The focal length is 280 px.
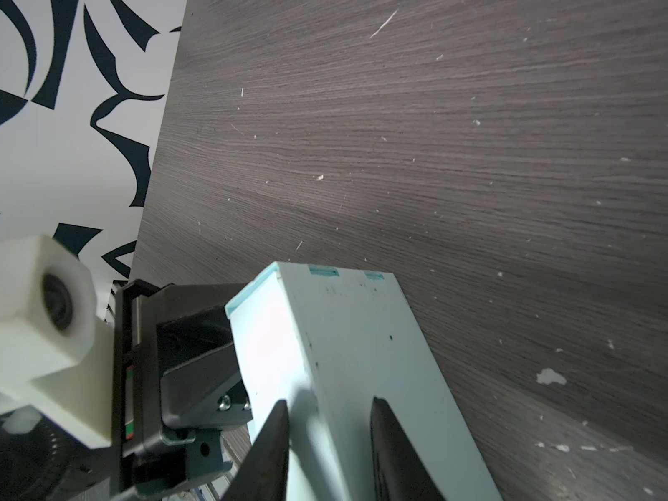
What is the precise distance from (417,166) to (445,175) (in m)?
0.020

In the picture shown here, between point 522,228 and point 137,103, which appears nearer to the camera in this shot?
point 522,228

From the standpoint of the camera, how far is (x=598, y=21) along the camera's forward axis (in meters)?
0.137

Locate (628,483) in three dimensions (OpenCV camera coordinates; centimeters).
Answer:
(12.0, 8.8, 11.4)

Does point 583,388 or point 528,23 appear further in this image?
point 528,23

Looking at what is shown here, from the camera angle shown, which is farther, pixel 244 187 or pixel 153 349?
pixel 244 187

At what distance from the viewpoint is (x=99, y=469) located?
0.141 metres

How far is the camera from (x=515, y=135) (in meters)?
0.153

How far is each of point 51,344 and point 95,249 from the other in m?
0.581

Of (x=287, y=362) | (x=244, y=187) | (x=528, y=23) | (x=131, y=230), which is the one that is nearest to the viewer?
(x=287, y=362)

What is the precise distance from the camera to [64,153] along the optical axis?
46.3 centimetres

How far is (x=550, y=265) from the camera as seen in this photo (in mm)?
137

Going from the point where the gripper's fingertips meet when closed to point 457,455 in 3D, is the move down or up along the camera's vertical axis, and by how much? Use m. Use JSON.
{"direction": "down", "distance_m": 0.037}

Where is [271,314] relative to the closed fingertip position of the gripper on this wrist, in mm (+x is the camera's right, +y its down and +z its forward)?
(-22, -28, 13)

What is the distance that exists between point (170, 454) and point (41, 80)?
0.580 m

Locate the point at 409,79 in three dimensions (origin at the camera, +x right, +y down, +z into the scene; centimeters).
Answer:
(5.2, -11.2, 19.6)

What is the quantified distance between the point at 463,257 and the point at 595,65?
0.103m

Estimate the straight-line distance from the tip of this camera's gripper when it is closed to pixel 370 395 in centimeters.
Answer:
1.9

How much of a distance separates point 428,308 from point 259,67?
30.0 centimetres

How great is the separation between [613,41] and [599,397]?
0.152 m

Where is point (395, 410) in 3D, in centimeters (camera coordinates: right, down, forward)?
(2.5, 6.0, 11.2)

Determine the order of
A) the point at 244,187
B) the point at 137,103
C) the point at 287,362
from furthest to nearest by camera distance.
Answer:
the point at 137,103 > the point at 244,187 > the point at 287,362

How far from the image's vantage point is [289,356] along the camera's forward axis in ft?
0.318

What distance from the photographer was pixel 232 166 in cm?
32.7

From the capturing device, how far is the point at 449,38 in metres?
0.182

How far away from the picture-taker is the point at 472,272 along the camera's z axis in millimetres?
158

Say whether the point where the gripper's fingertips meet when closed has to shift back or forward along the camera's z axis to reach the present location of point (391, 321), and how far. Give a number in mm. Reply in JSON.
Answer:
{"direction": "forward", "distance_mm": 56}
